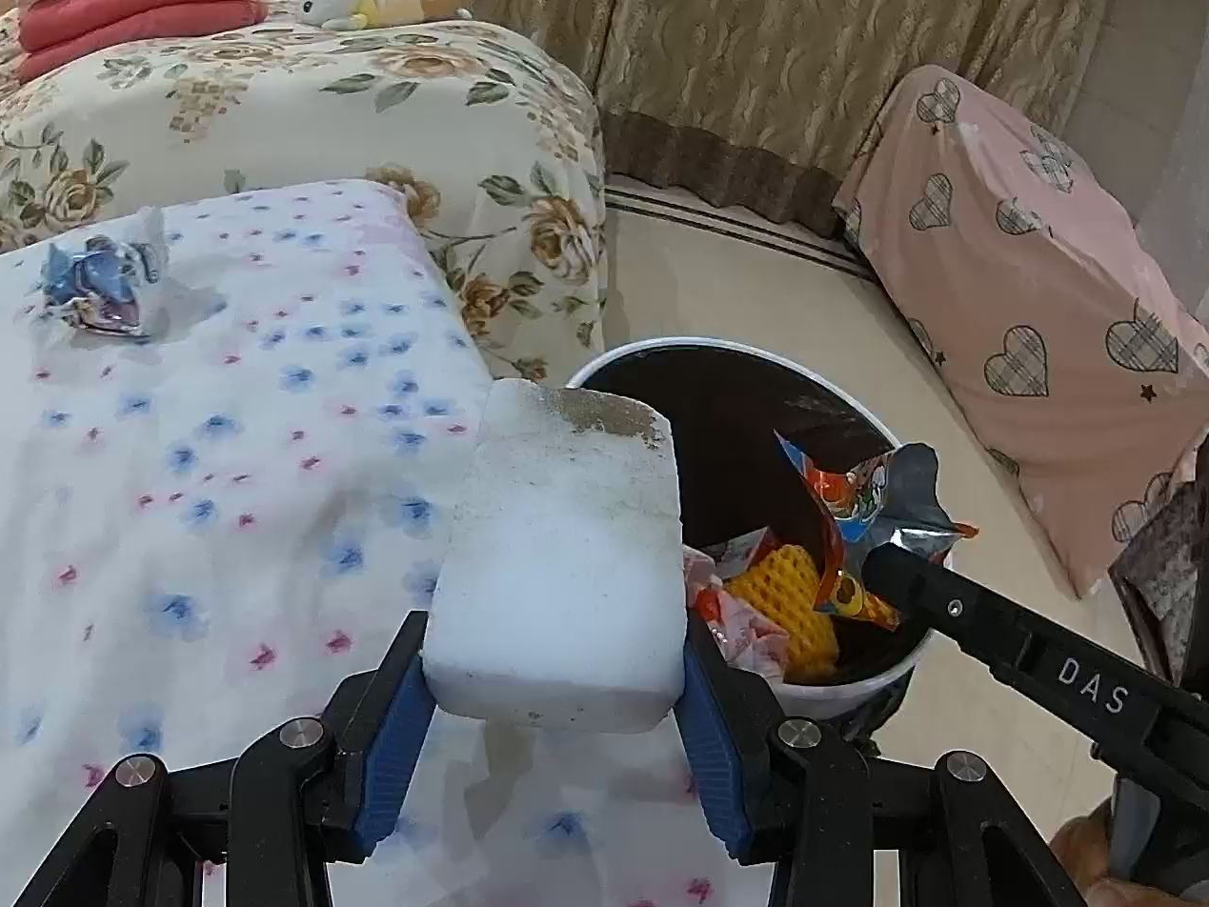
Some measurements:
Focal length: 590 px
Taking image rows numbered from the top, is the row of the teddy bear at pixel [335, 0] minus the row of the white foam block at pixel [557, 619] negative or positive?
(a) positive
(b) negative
(b)

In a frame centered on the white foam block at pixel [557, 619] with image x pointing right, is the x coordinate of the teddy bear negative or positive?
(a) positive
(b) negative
(b)

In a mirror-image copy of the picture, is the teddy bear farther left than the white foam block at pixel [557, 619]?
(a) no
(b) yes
(a)

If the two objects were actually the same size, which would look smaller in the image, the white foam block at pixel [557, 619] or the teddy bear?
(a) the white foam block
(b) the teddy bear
(b)

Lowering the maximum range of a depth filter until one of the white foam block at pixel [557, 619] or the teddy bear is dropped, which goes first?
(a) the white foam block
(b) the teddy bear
(b)

